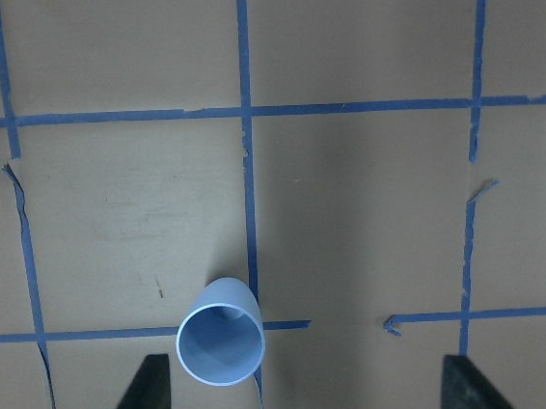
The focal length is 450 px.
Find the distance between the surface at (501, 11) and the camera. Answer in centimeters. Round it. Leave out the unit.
45

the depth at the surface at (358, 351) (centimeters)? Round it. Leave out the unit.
51

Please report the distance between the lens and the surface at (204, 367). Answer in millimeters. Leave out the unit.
412

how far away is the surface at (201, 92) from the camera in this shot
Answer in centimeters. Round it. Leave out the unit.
45

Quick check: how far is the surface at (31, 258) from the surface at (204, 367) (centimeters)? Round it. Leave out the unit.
23

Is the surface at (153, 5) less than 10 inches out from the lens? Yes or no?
no

